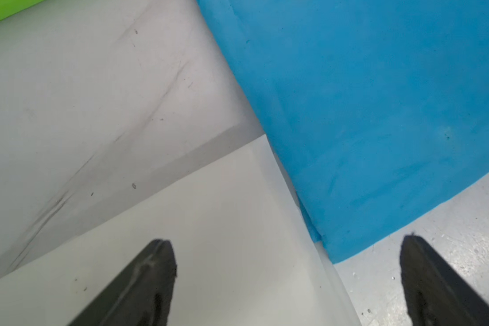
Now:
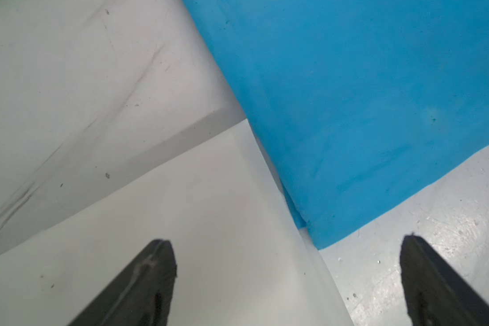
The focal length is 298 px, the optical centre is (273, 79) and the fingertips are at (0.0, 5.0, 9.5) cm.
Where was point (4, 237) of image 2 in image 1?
[40, 241]
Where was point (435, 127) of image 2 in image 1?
[449, 145]
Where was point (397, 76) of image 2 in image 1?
[411, 95]
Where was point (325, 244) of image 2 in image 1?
[340, 258]
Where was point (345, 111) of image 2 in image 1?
[360, 128]
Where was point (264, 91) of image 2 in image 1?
[281, 107]
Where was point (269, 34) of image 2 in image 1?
[286, 53]
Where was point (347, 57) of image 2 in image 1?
[362, 76]
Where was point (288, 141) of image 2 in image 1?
[304, 157]
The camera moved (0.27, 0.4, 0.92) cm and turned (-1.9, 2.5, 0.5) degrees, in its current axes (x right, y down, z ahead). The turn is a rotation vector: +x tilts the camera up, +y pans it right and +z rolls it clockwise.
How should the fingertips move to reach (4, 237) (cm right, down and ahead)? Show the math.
Same point in image 1: (40, 241)
Lens distortion: small
With the camera's turn undone = (40, 241) rotated by (1.9, -2.5, -0.5) degrees = (24, 236)
Parallax in x = 24 − 4 = 20 px
Pixels from centre = 24 − 273 = -249 px
Depth = (focal length × move right − pixels from centre × move ahead) ÷ parallax = (298 × 0.27 − (-249) × 0.92) ÷ 20 = (80.46 − (-229.08)) ÷ 20 = 309.54 ÷ 20 = 15.5 cm
Right of the camera ≈ -14.1 cm
Down from the camera ≈ 7.7 cm
Offset = (right, down, depth) − fingertips = (-14.1, 7.7, 15.5) − (0.0, 5.0, 9.5) = (-14.1, 2.7, 6.0) cm
Between the fingers? no
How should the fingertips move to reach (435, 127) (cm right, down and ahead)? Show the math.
Same point in image 1: (449, 145)
Lens distortion: small
With the camera's turn undone = (449, 145) rotated by (1.9, -2.5, -0.5) degrees = (431, 132)
Parallax in y = 132 − 127 = 5 px, too small to triangulate
Depth ≈ 18.8 cm
Right of the camera = (x − centre x) × depth ÷ focal length = (435 − 273) × 18.8 ÷ 298 = 10.2 cm
Down from the camera = (y − centre y) × depth ÷ focal length = (127 − 79) × 18.8 ÷ 298 = 3.0 cm
Offset = (right, down, depth) − fingertips = (10.2, 3.0, 18.8) − (0.0, 5.0, 9.5) = (10.2, -2.0, 9.3) cm
Between the fingers? no
